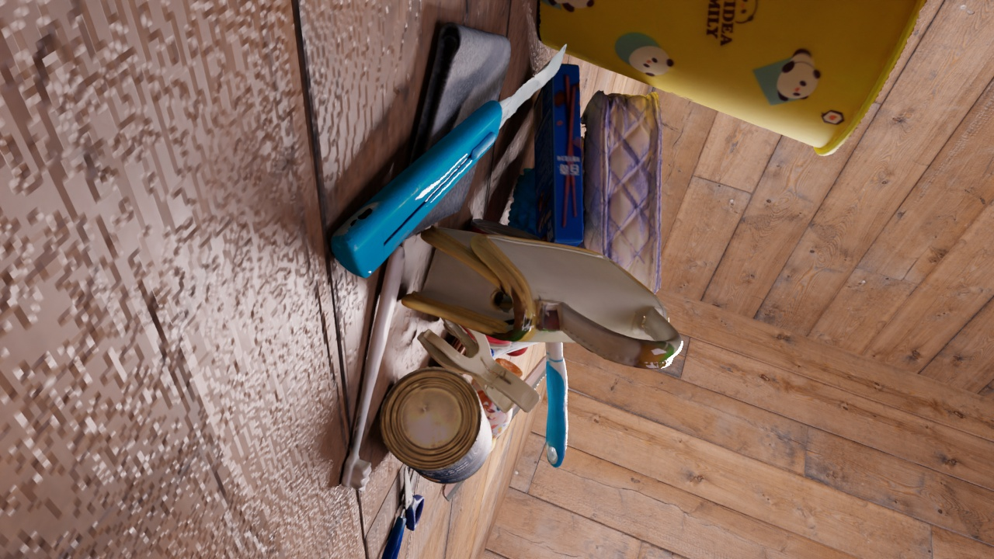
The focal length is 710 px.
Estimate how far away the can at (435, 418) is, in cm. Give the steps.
Edge pixels: (435, 367), (435, 482)
Actual size parallel to the image plane ~ 9.0 cm
Size in pixels = 482 - 367 = 115 px
Depth = focal length * actual size / size in pixels = 710 * 9.0 / 115 = 55.6 cm
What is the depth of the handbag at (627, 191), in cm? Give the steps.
Edge pixels: (654, 92), (654, 293)
Actual size parallel to the image plane ~ 18.3 cm
Size in pixels = 293 - 92 = 201 px
Depth = focal length * actual size / size in pixels = 710 * 18.3 / 201 = 64.6 cm
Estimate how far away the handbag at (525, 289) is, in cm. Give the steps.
Edge pixels: (402, 298), (677, 355)
Actual size parallel to the image plane ~ 18.3 cm
Size in pixels = sqrt((677 - 402)**2 + (355 - 298)**2) = 281 px
Depth = focal length * actual size / size in pixels = 710 * 18.3 / 281 = 46.2 cm
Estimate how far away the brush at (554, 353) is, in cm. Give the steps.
Edge pixels: (518, 177), (564, 459)
Actual size parallel to the image plane ~ 29.8 cm
Size in pixels = sqrt((564 - 518)**2 + (459 - 177)**2) = 286 px
Depth = focal length * actual size / size in pixels = 710 * 29.8 / 286 = 74.0 cm
